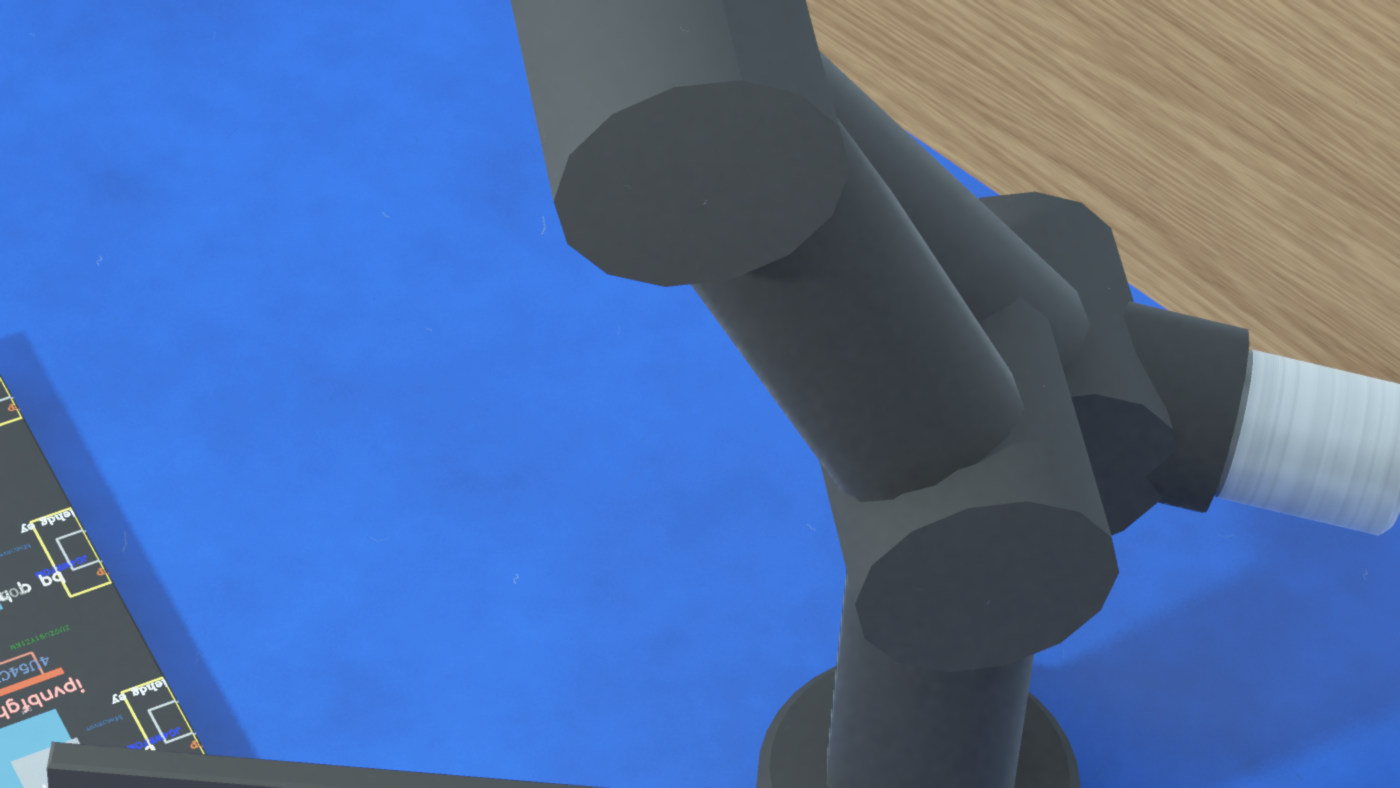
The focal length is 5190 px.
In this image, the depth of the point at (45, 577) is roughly 1.84 meters.
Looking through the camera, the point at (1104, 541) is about 1.64 meters away.
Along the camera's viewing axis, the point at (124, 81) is 2.04 meters out.
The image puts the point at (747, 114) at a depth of 1.46 meters.
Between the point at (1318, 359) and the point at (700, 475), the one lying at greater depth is the point at (1318, 359).
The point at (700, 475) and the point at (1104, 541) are 0.31 meters apart.
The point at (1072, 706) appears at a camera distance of 1.86 meters.
